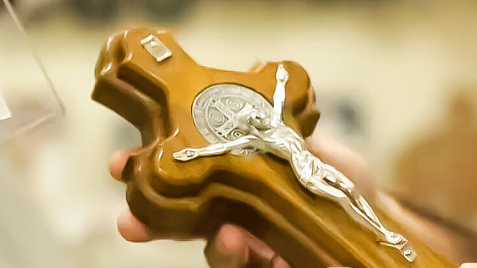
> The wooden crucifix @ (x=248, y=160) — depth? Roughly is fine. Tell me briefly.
The camera is 0.50 metres from the wooden crucifix @ (x=248, y=160).
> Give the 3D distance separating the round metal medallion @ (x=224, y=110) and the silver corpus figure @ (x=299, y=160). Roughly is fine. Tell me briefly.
approx 0.05 metres
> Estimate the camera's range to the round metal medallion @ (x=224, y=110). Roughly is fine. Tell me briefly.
0.53 metres.
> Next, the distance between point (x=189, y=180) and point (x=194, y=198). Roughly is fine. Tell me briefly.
0.01 metres or so.
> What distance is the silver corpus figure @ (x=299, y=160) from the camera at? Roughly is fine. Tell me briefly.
The camera is 0.50 metres from the silver corpus figure @ (x=299, y=160).
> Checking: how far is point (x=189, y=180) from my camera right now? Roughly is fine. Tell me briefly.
Roughly 0.50 metres from the viewpoint.
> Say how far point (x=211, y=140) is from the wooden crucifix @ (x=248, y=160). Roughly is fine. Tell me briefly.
It's about 0.02 metres.
